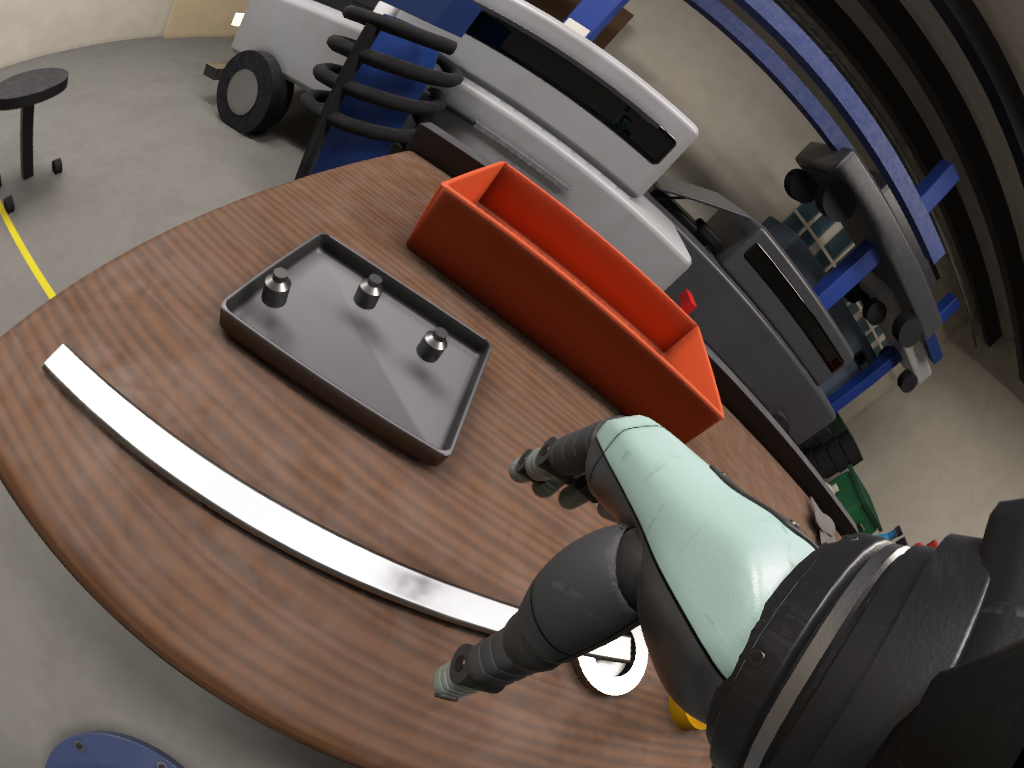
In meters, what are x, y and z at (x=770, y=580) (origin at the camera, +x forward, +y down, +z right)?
(0.058, 0.036, 0.048)

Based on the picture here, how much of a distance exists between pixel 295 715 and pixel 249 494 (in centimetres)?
13.7

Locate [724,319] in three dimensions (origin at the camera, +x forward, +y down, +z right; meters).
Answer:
(2.739, -0.486, 1.603)

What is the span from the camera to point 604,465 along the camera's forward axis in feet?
0.39

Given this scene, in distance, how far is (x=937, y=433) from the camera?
12.371 feet

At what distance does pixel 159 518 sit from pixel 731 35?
3829mm

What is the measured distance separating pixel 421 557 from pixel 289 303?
24.1cm

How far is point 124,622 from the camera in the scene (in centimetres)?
12.2

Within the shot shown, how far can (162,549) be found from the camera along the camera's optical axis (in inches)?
6.22

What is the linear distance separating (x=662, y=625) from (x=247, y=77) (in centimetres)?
290.9

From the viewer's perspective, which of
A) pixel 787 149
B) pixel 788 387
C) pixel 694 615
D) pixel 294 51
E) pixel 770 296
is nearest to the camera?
pixel 694 615

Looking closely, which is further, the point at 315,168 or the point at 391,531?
the point at 315,168

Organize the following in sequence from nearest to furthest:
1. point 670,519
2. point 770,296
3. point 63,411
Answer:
point 670,519
point 63,411
point 770,296

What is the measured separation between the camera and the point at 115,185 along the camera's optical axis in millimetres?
1058

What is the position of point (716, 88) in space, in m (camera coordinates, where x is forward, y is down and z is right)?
(3.615, -3.655, 2.529)

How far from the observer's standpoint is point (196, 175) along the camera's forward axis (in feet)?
4.64

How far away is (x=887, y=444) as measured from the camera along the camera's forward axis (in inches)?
182.81

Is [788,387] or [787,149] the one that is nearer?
[788,387]

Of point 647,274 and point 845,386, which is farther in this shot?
point 845,386

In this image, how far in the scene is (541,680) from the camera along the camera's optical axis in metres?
0.25

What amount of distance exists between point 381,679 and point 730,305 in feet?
10.15

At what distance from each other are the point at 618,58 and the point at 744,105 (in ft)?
5.52

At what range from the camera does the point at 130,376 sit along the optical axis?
0.19 metres
